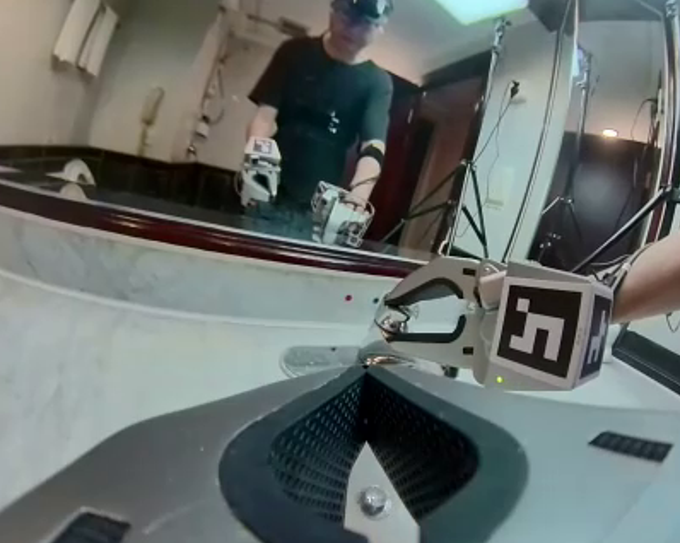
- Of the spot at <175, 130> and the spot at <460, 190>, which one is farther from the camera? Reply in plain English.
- My answer is the spot at <175, 130>.
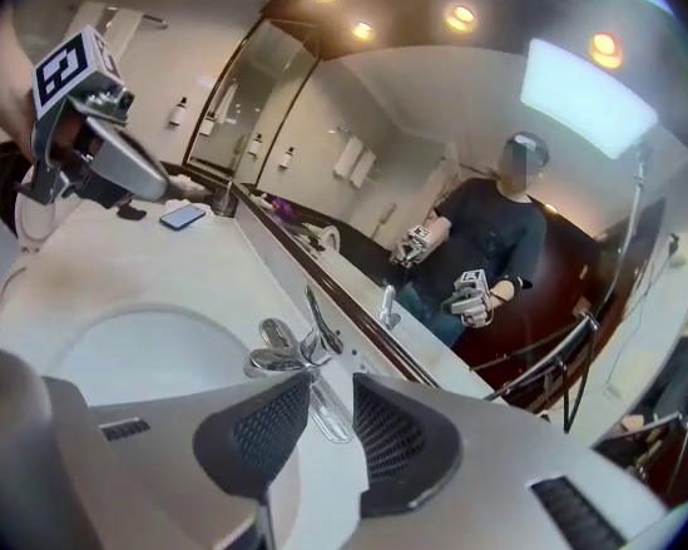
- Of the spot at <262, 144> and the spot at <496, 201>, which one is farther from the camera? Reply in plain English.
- My answer is the spot at <262, 144>.
